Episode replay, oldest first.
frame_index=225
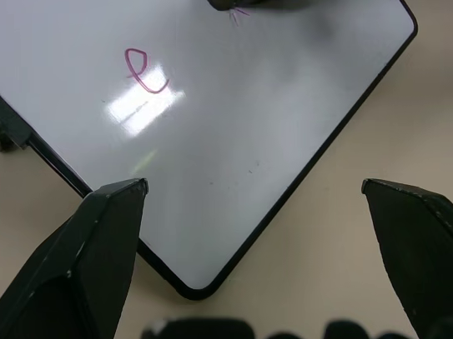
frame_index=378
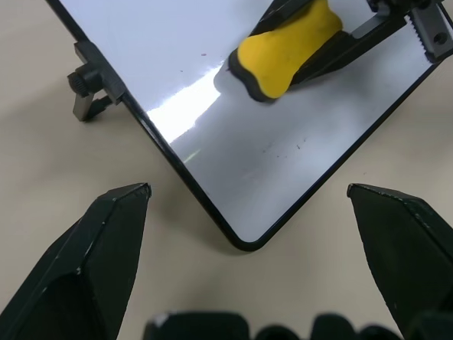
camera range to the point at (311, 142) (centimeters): 18.8
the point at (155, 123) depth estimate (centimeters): 15.2
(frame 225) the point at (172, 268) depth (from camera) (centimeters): 15.2
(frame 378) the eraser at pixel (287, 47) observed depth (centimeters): 16.5
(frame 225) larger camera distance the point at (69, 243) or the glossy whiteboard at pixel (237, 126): glossy whiteboard at pixel (237, 126)
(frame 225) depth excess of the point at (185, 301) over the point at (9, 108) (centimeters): 4.0
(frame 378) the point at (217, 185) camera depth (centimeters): 16.0
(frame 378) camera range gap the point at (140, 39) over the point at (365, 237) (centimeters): 6.0
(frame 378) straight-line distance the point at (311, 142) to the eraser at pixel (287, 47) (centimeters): 5.9
